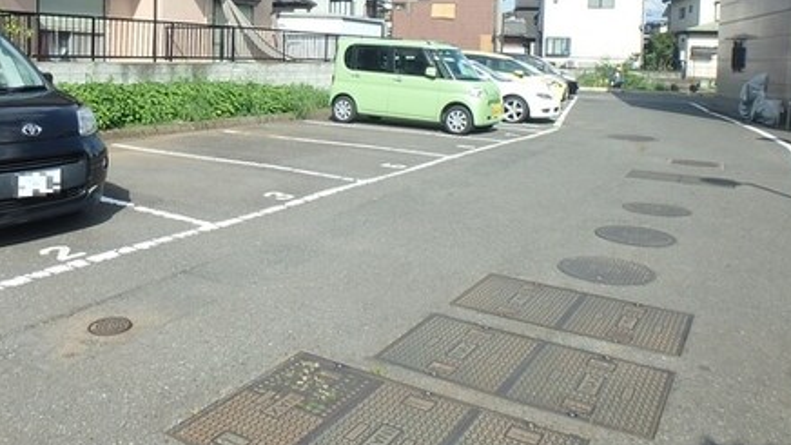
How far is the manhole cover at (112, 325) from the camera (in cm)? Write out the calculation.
Edge pixels: (87, 328), (132, 324)
True span ≈ 25.1 cm
Apparent span = √((132 − 87)² + (328 − 324)²) = 45 px
Focal length ≈ 730 px
Distance from the camera = focal length × true span ÷ apparent span = 730 × 25.1 ÷ 45 = 407.2 cm
